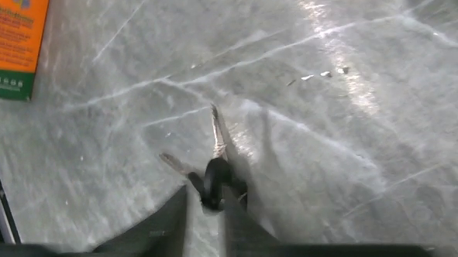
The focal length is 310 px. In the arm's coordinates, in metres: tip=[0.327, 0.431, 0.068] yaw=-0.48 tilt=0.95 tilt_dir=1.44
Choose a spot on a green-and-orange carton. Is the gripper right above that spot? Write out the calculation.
Green-and-orange carton: pixel (4, 1)
Spot straight below the gripper: (241, 183)
Error right in the picture ≈ -0.181 m
Error up in the picture ≈ 0.138 m
Picture right, in the arm's axes = (cos(yaw), sin(yaw)) = (cos(-0.48), sin(-0.48)) = (0.887, -0.462)
Picture up, in the arm's axes = (-sin(yaw), cos(yaw)) = (0.462, 0.887)
Move = error right × picture right + error up × picture up = -0.181 × (0.887, -0.462) + 0.138 × (0.462, 0.887) = (-0.097, 0.206) m
Target = tip + move = (0.327, 0.431) + (-0.097, 0.206) = (0.230, 0.637) m
Length of the move = √((-0.097)² + 0.206²) = 0.228 m
Lined up (within 0.02 m)? 0.228 ≥ 0.02, so no
